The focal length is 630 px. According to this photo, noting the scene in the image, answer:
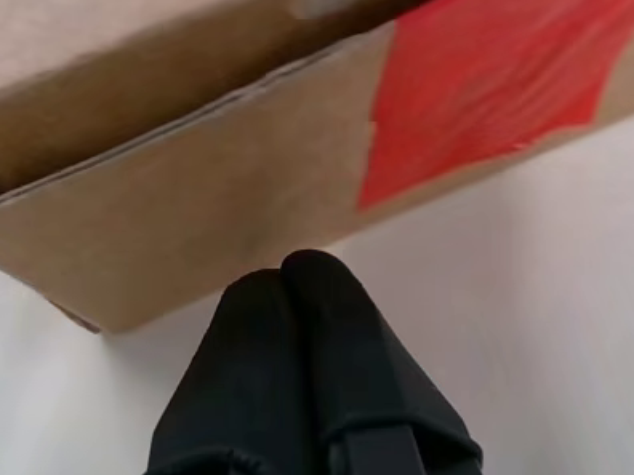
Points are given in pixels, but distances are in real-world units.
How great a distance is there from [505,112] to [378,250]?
33 mm

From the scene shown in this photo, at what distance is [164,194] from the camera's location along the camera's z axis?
0.075 m

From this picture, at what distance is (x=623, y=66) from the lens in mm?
101

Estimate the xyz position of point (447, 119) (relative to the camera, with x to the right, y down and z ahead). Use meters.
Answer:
(0.018, -0.016, 0.089)

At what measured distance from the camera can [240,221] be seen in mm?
91

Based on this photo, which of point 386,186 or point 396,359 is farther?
point 386,186

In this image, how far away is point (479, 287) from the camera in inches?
4.33

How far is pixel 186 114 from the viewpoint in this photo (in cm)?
6.8

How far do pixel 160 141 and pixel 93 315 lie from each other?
0.044 metres

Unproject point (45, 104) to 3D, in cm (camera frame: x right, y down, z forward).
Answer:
(-2.7, -1.3, 6.0)

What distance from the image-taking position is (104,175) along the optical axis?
2.65 inches

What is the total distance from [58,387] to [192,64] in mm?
70

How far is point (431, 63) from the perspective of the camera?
0.075 m

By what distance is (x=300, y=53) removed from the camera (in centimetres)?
6.9

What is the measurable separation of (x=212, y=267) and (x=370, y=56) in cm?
4.7

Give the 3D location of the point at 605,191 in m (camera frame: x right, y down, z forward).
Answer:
(0.051, -0.008, 0.116)

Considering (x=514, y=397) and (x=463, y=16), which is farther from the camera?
(x=514, y=397)

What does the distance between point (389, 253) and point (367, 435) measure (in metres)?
0.058

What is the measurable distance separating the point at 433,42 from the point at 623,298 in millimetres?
60

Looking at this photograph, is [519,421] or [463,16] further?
[519,421]

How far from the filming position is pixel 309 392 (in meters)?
0.068
